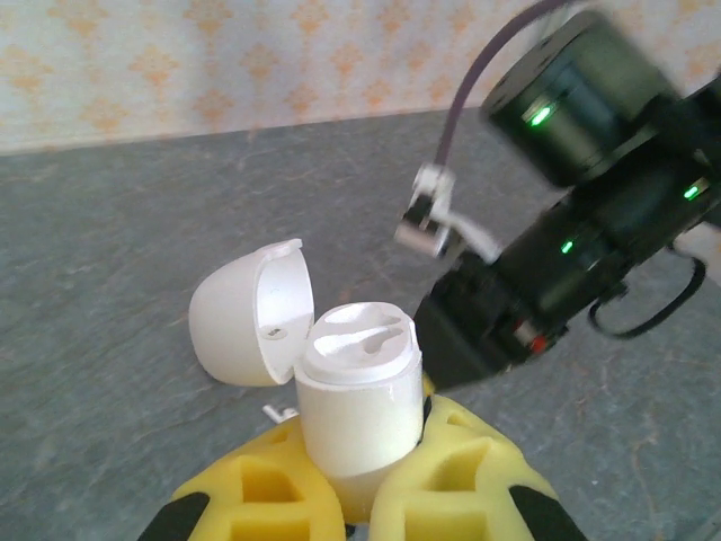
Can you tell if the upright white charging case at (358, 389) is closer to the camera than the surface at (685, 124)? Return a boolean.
true
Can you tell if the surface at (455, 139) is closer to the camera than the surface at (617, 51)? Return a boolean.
false
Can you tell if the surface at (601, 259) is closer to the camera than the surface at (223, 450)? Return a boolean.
true
